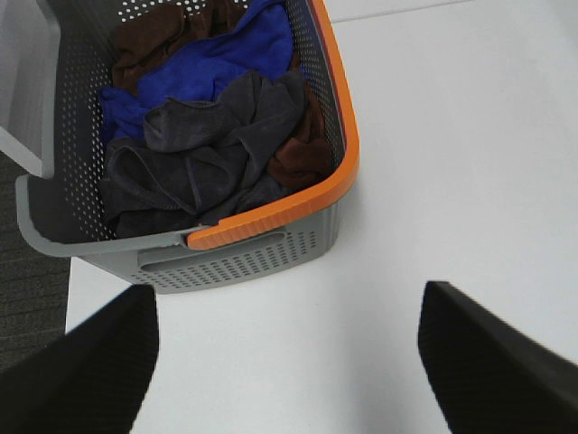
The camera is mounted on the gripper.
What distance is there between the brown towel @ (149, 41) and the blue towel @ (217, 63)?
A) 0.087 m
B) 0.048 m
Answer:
A)
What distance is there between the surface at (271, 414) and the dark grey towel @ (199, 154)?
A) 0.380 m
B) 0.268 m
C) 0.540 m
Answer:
B)
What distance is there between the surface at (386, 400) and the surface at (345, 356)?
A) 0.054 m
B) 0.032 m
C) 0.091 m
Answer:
A)
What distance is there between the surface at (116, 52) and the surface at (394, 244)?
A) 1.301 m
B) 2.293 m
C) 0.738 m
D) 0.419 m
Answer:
D)
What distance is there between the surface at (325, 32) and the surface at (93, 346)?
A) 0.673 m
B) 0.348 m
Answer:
B)
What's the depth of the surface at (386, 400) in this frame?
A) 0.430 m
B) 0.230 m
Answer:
A)
